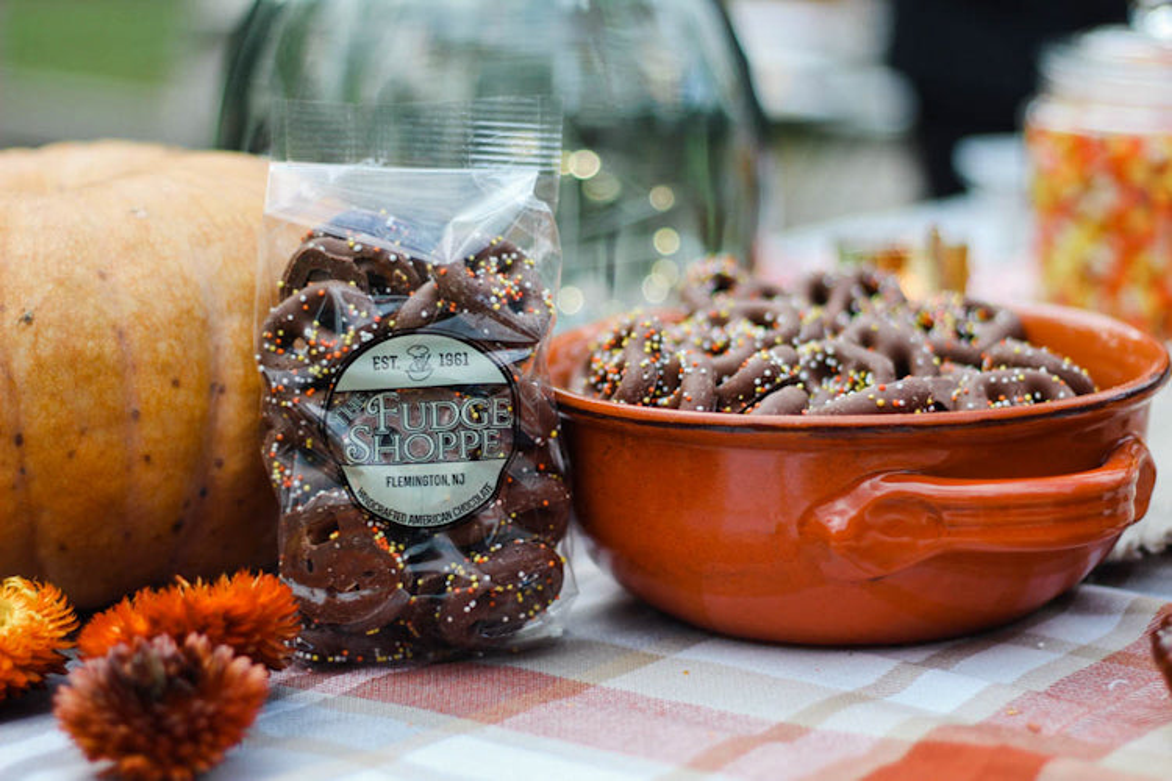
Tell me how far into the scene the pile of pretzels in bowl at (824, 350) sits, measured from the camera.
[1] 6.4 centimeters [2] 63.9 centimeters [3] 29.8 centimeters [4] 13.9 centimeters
[2]

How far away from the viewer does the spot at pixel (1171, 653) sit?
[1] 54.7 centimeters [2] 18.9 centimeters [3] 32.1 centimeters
[1]

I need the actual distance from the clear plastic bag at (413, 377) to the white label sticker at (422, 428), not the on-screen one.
1.8 centimeters.

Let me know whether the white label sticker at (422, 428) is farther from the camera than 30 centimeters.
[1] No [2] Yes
[2]

